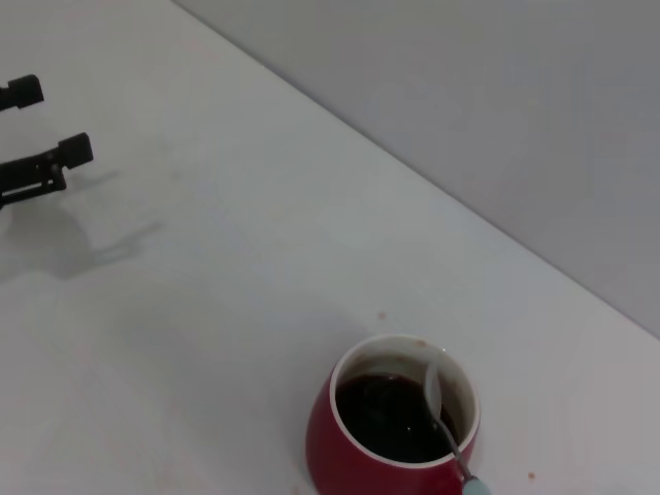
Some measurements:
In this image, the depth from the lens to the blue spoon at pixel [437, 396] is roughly 36 cm.
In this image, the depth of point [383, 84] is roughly 53 cm.
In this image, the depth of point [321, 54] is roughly 57 cm.
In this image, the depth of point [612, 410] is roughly 43 cm.
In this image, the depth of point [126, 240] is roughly 47 cm.
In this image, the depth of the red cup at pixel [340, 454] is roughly 31 cm.
